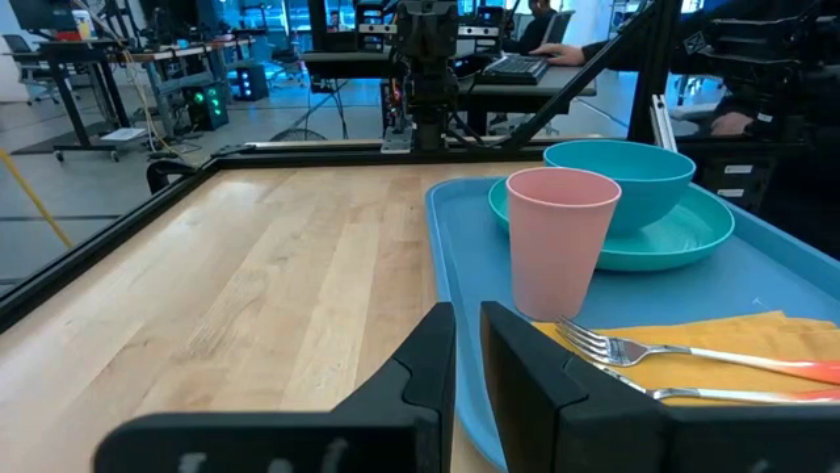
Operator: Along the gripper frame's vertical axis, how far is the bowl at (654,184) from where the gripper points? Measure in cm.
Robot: down: 3.1 centimetres
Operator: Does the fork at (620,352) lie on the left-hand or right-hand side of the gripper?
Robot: right
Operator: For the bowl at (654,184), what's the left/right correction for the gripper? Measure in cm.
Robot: right: 20.9 centimetres
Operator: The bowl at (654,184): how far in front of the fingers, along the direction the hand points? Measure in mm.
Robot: 302 millimetres
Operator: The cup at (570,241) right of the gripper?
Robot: yes
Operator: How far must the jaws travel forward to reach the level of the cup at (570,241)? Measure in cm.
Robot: 19.3 centimetres
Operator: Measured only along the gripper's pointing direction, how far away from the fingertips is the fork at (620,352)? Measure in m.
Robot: 0.166 metres
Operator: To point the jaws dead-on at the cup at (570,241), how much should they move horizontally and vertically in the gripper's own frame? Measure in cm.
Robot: right: 9.5 centimetres / down: 4.9 centimetres
